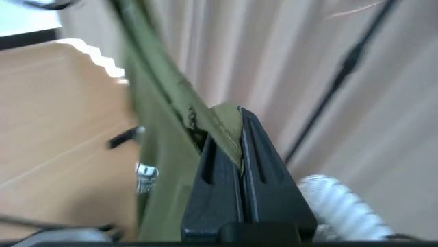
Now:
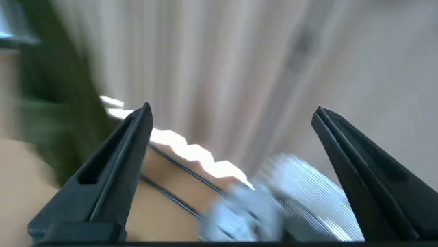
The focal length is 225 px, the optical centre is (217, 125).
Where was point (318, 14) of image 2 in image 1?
[366, 29]
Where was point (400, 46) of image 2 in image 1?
out of view
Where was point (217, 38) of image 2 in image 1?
[256, 47]
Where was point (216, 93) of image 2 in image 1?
[249, 100]
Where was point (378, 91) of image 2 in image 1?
[427, 114]
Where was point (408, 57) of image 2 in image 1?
out of view
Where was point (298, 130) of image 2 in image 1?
[331, 146]
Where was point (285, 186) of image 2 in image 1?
[311, 203]
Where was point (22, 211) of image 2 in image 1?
[63, 192]
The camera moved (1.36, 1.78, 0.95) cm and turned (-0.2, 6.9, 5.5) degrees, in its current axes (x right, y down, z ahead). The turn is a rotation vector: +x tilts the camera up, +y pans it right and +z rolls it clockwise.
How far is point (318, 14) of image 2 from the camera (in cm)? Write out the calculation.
Match in image 1: (366, 29)
Lens distortion: small
Without the rotation = (366, 29) rotated by (0.2, -6.9, -5.5) degrees = (321, 23)
Parallax in y = 23 - 14 = 9 px, too small to triangulate
Depth ~ 58.6 cm
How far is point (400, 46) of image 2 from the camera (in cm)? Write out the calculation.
Match in image 1: out of view, so can't triangulate
Depth ~ 56.4 cm
